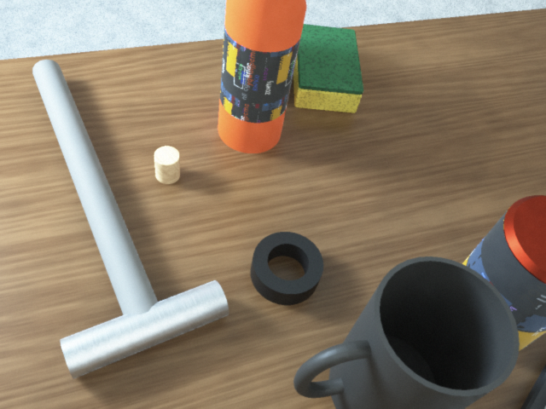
### Camera-to-sponge at (328, 70) range? Roughly is fine. Tell me briefly.
Around 53 cm.

### Let me know the depth of the hammer at (116, 251). Roughly is fine. Tell me briefly.
Looks like 39 cm.

### Estimate how far from the lens point (487, 305) is. Roughly is fine. Tell me briefly.
Around 31 cm.

### Report the depth value at point (56, 307). Roughly is fine. Answer in a sentence.
It's roughly 38 cm from the lens.

### I'd like the distance from the camera to the mug at (429, 338). Roughly is fine. Answer in a sentence.
The mug at (429, 338) sits about 37 cm away.

